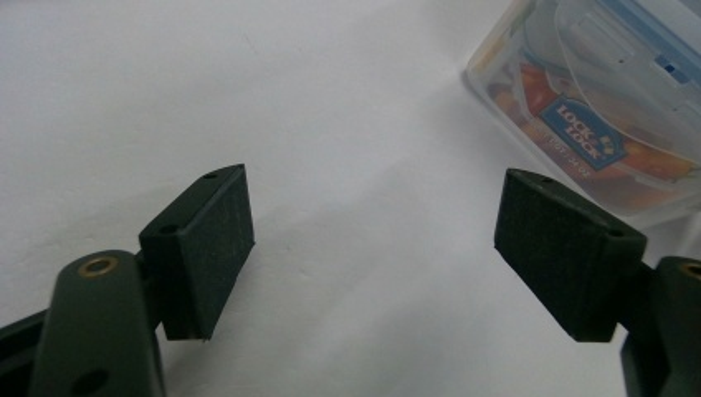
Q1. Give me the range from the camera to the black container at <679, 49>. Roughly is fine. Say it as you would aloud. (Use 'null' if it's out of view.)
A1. null

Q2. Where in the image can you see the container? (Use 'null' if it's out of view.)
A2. <596, 106>

